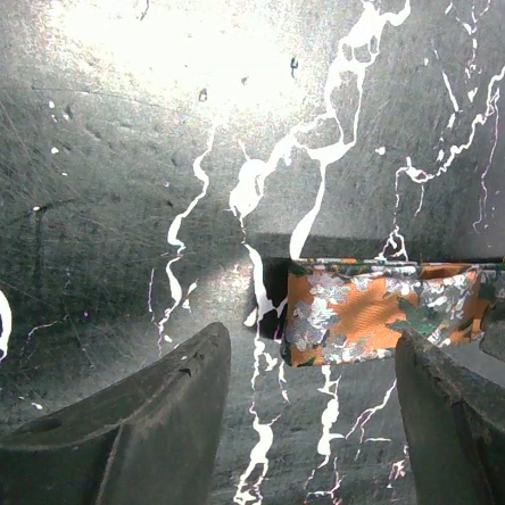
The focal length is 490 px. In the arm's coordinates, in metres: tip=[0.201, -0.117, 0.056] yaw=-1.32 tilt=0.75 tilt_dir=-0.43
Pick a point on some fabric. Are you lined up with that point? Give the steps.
Fabric: pixel (358, 300)
Spot straight below the gripper: (252, 292)
Offset right in the image ≈ 0.028 m
Offset up in the image ≈ 0.001 m
Image right, in the arm's axes = (cos(yaw), sin(yaw)) = (cos(-1.32), sin(-1.32)) = (0.248, -0.969)
Image up, in the arm's axes = (-sin(yaw), cos(yaw)) = (0.969, 0.248)
Move = offset right × image right + offset up × image up = 0.028 × (0.248, -0.969) + 0.001 × (0.969, 0.248) = (0.008, -0.027) m
Target = tip + move = (0.201, -0.117) + (0.008, -0.027) = (0.209, -0.144) m
Length of the move = √(0.008² + (-0.027)²) = 0.028 m
Lined up (within 0.02 m)? 0.028 ≥ 0.02, so no
